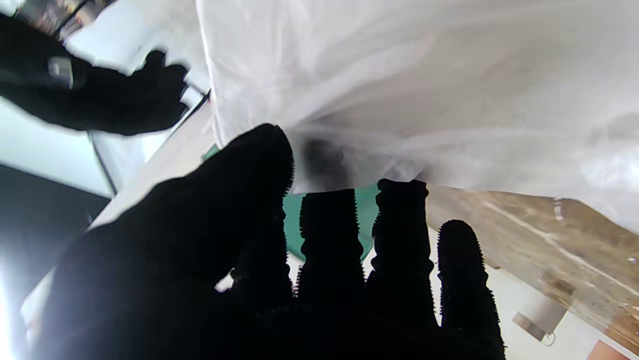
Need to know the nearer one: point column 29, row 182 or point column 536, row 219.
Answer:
point column 536, row 219
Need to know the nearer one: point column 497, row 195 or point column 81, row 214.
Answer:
point column 497, row 195
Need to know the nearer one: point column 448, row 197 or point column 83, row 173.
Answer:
point column 448, row 197
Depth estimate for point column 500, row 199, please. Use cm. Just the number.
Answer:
22.6
